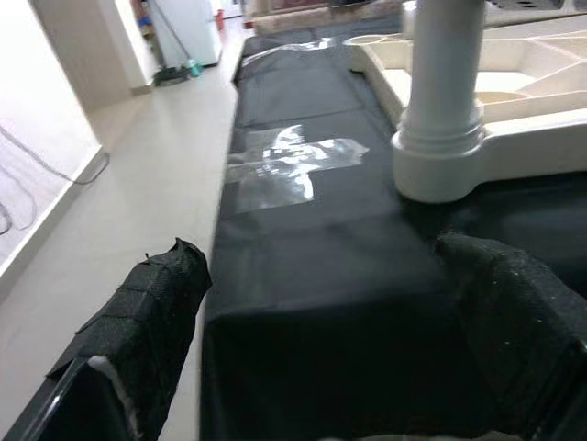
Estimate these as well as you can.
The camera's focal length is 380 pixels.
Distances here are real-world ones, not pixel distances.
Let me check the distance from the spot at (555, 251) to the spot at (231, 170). 25.1 cm
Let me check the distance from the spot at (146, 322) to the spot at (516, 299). 7.0 cm
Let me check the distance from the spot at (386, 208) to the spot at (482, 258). 17.8 cm
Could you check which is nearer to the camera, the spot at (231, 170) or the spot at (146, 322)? the spot at (146, 322)
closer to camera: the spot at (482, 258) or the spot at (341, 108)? the spot at (482, 258)
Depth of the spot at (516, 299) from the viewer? 7.1 cm
